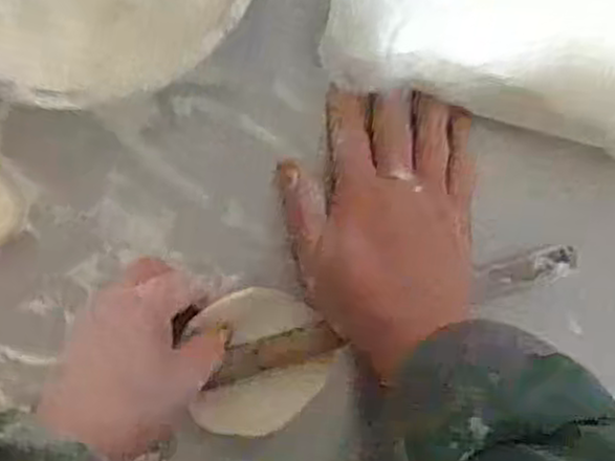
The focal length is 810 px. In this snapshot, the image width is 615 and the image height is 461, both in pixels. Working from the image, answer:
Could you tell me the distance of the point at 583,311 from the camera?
0.547 m

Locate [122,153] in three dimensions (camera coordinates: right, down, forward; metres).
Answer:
(-0.117, -0.046, 0.525)

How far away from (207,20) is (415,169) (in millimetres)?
148

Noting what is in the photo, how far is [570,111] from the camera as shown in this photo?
493 millimetres

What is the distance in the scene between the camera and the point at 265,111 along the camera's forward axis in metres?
0.532

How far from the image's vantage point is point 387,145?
0.505m

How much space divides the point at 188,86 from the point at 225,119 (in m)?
0.032

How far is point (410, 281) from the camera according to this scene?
47.0 cm

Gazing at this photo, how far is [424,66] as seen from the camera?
1.551 feet

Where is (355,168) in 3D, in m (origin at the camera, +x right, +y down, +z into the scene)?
(0.029, -0.035, 0.496)

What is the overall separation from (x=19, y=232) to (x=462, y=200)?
0.279m

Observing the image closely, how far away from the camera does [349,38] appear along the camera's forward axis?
476 millimetres

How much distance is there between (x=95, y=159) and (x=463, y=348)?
0.262 metres

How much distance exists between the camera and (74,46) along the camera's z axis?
0.480m

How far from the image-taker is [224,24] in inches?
18.34

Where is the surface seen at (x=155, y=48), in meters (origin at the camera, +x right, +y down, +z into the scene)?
(-0.086, -0.100, 0.475)
